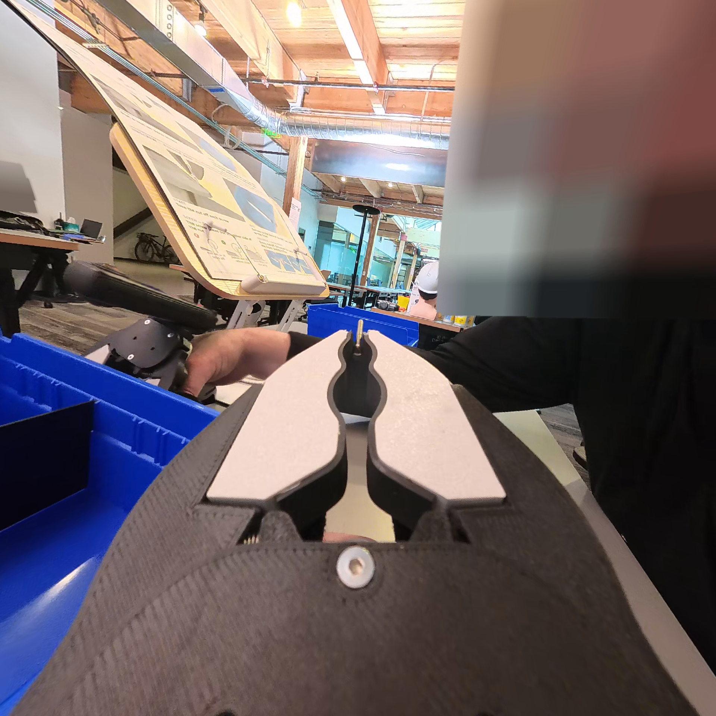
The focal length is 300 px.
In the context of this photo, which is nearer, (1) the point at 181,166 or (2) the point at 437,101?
(1) the point at 181,166

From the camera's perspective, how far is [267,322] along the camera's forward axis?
378.7 cm

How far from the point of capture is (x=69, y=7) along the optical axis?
3.23m

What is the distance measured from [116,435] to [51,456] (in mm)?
39

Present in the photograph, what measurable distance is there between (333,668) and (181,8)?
5536mm

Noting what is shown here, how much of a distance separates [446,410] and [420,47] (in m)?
4.70

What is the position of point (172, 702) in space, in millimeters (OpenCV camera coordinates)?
(-23, 42, 37)

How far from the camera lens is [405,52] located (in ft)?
11.13

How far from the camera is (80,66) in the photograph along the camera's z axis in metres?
0.34

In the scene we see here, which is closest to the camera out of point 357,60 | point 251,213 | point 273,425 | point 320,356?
point 273,425

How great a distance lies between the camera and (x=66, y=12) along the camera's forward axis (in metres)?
3.22

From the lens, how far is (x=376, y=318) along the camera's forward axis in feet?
3.15

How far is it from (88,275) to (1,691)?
235 millimetres

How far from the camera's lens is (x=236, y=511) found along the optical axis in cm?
6.1

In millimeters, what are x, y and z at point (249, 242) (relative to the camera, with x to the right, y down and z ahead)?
(-159, -169, 439)

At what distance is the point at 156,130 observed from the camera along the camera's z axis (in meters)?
0.39

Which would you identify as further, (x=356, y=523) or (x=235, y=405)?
(x=356, y=523)

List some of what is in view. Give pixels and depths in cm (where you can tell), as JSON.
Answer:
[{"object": "white table", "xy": [542, 430], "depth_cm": 55.5}, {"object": "black divider", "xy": [46, 457], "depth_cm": 20.6}, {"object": "thin metal screw", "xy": [360, 329]}, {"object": "tilted instruction board", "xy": [217, 217], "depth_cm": 40.2}, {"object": "blue bin", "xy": [128, 426], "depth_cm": 21.7}]
